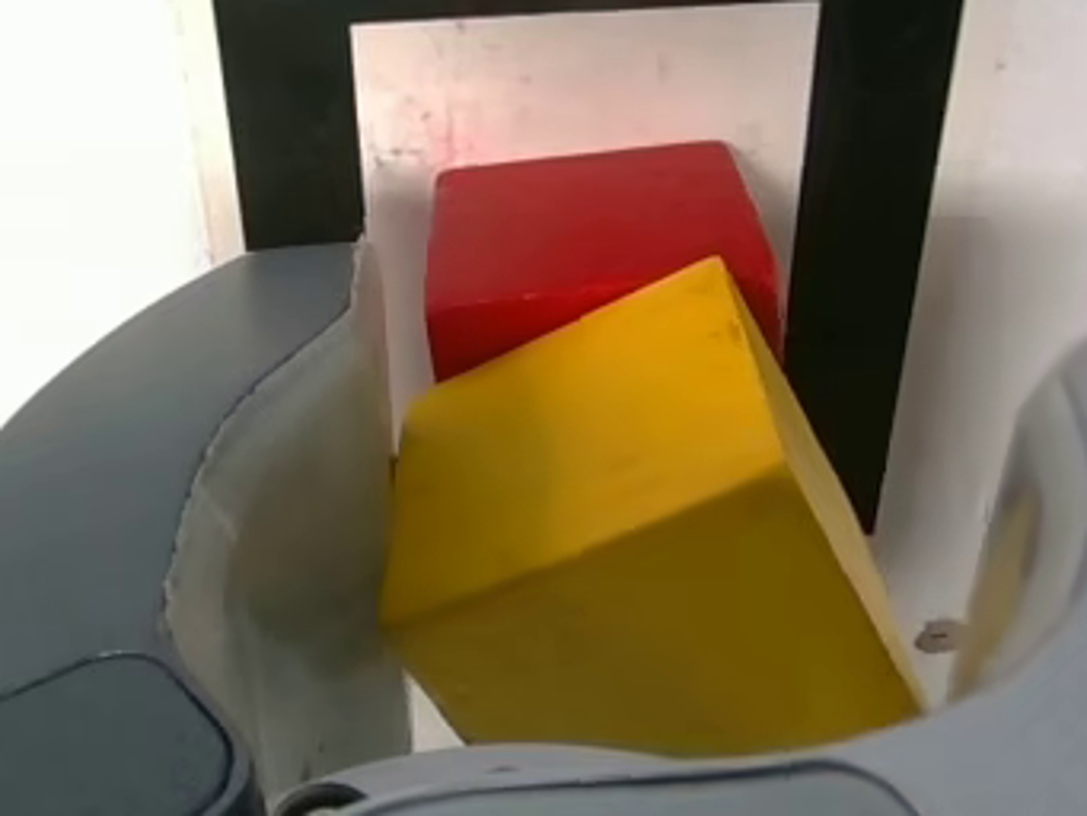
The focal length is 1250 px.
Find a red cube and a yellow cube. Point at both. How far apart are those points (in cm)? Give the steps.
Red cube: pixel (543, 240), depth ≈ 15.2 cm
Yellow cube: pixel (635, 568), depth ≈ 11.3 cm
Gap across the image ≈ 3.4 cm
Depth gap = 15.2 − 11.3 = 3.9 cm
Total distance = √(gap across the image² + depth gap²) = √(3.4² + 3.9²) = 5.2 cm
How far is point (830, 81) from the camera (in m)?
0.165
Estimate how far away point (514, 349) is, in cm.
14.3
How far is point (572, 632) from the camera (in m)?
0.118
